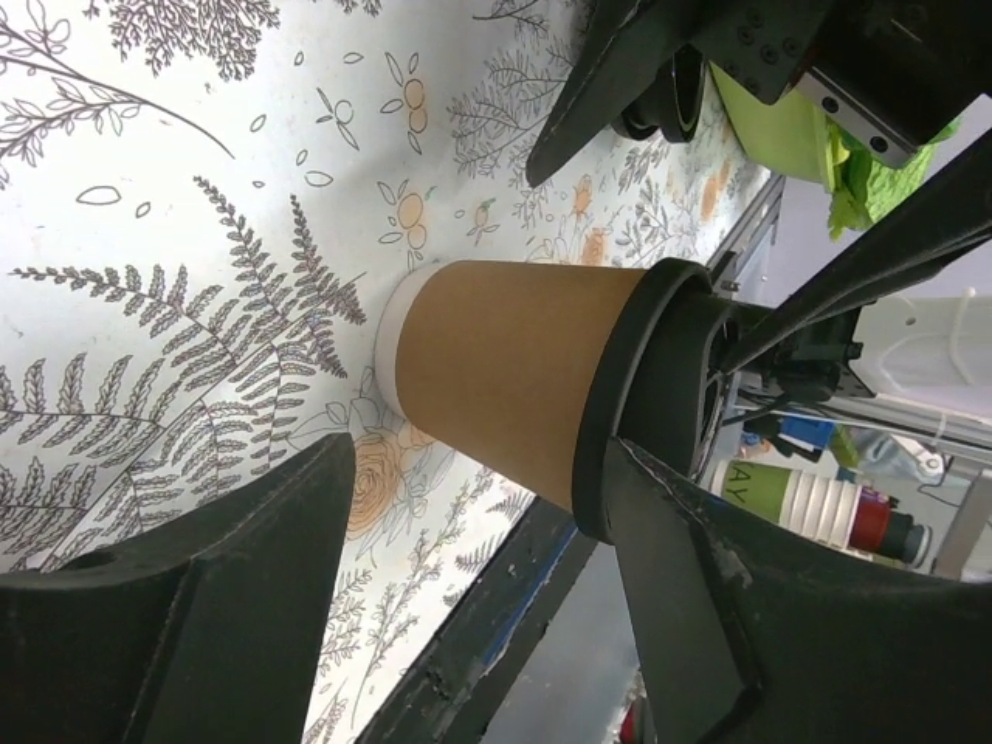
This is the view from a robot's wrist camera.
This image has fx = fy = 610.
Prompt: Sideways distance, fingertips to the green basket seen at <783, 135>? In millimeters, please.
Response: 227 millimetres to the right.

Prompt: what's the forward distance to the green basket seen at <783, 135> from the fingertips along the approach axis
In millimeters, please.
Response: Roughly 355 millimetres.

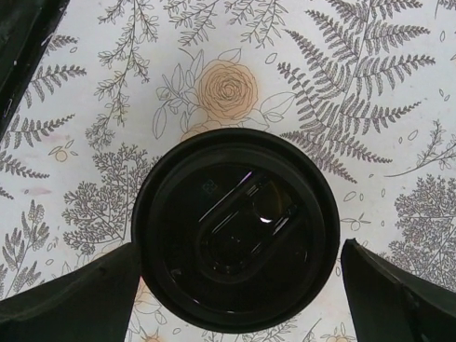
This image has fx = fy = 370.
Prompt: what's the forward distance to the black lid seen at <236, 218> from the fingertips along the approach axis
In millimeters, please.
Response: Roughly 7 millimetres.

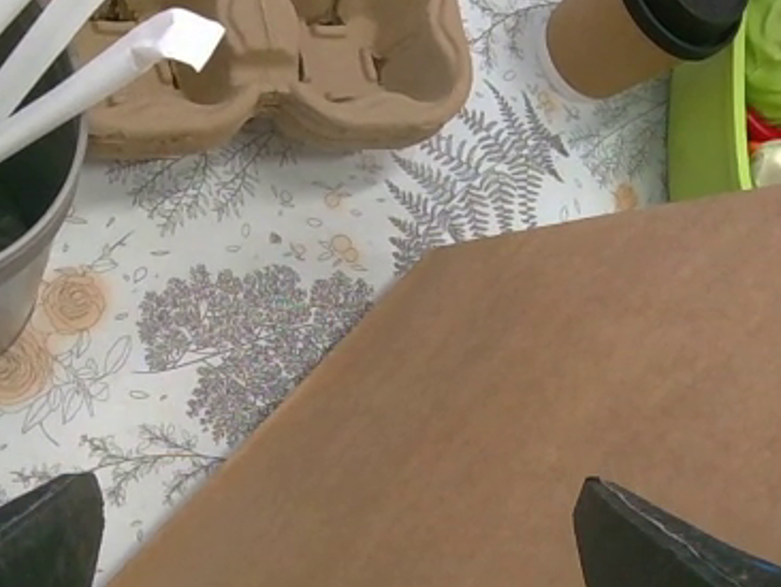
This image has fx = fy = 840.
Prompt: what's the forward distance to the takeout coffee from the fingertips along the approach axis
In millimeters, please.
Response: Roughly 357 millimetres.

